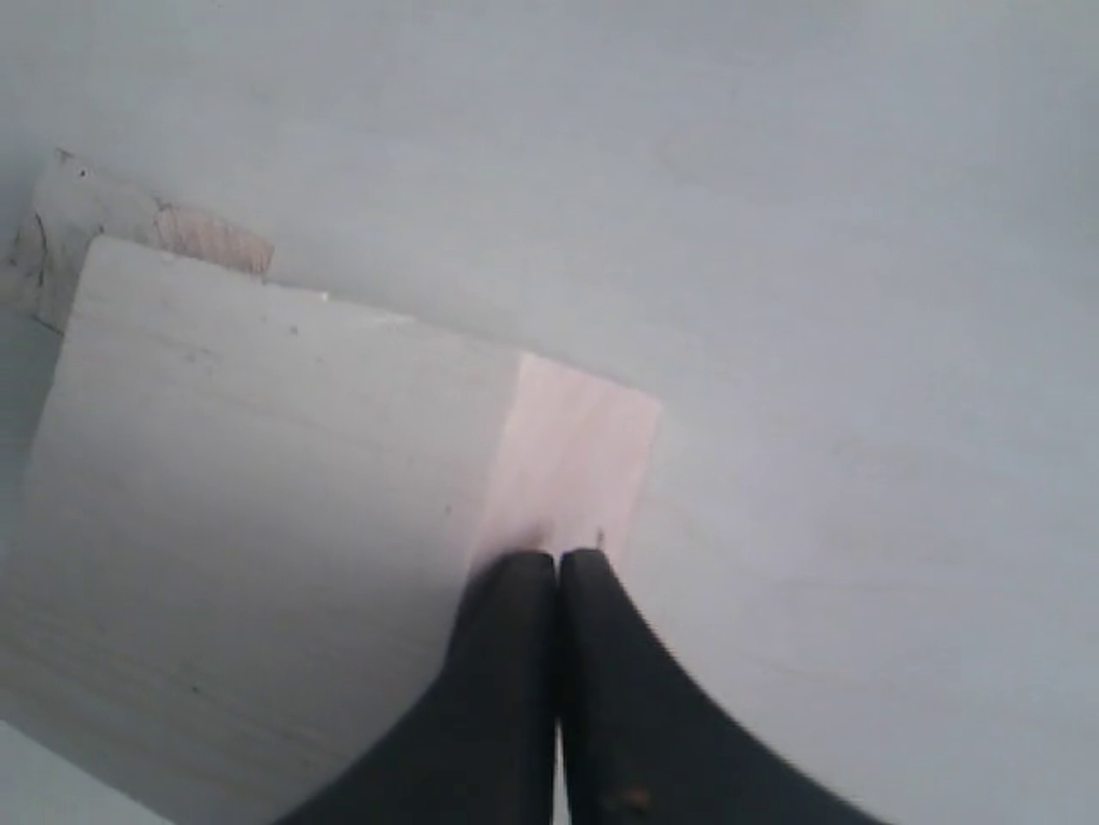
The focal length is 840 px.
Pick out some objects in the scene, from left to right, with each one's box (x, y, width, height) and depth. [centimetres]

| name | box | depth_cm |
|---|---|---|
| worn white wooden piece | [0, 239, 656, 586] | 12.4 |
| worn white wooden piece | [0, 150, 273, 182] | 20.2 |

